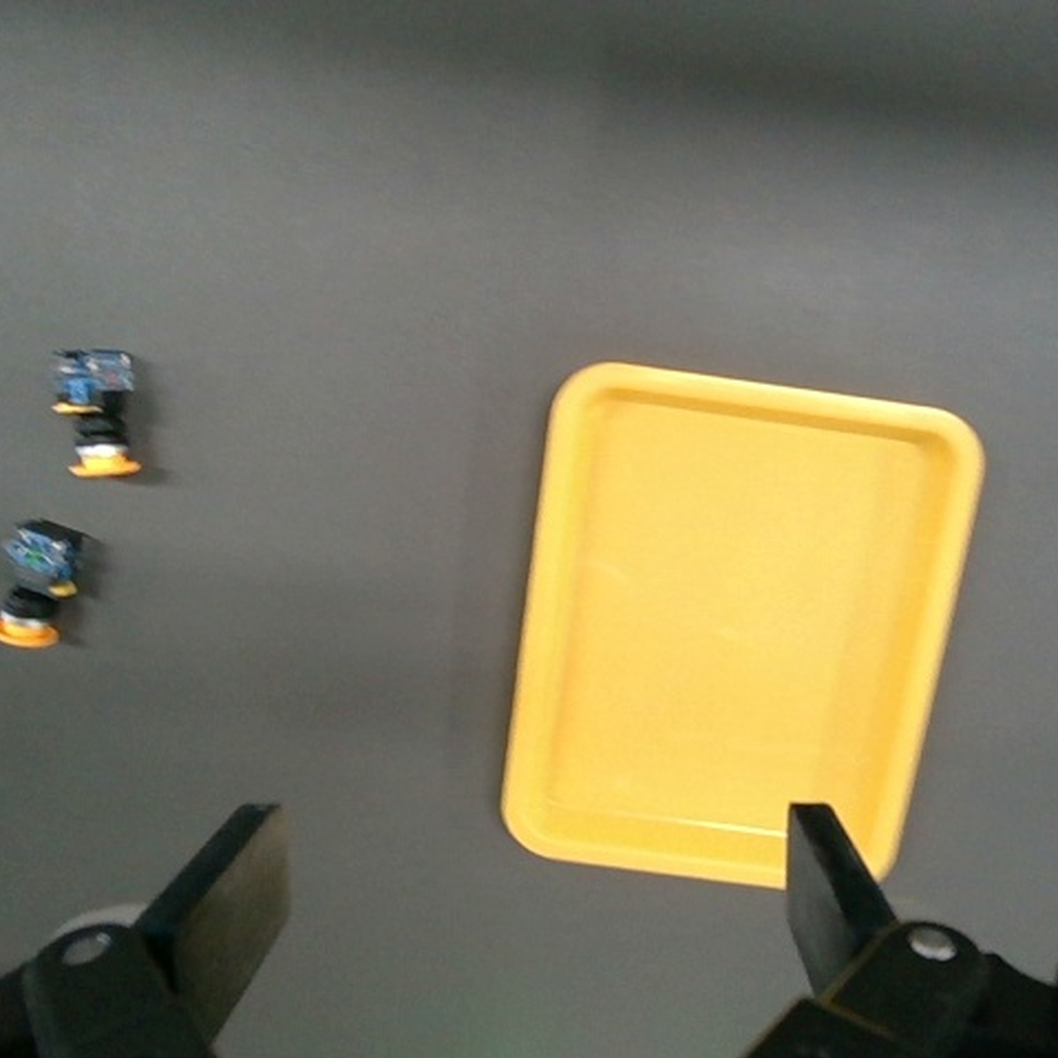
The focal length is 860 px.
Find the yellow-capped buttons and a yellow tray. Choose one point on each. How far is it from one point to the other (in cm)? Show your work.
Yellow-capped buttons: pixel (27, 632), depth ≈ 56.4 cm
Yellow tray: pixel (745, 632), depth ≈ 57.6 cm
Gap across the image ≈ 47.9 cm
Depth gap = 57.6 - 56.4 = 1.2 cm
Total distance = √(gap across the image² + depth gap²) = √(47.9² + 1.2²) = 47.9 cm
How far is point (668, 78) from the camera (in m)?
0.512
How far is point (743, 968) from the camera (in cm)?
62.9
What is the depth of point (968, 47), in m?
0.504
